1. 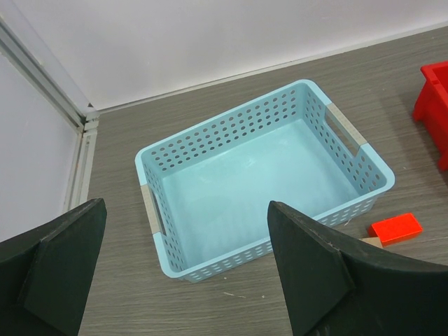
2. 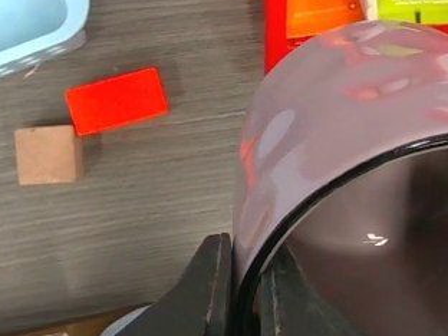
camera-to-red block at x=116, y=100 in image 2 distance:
0.33 metres.
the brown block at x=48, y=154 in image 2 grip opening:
0.03 metres.
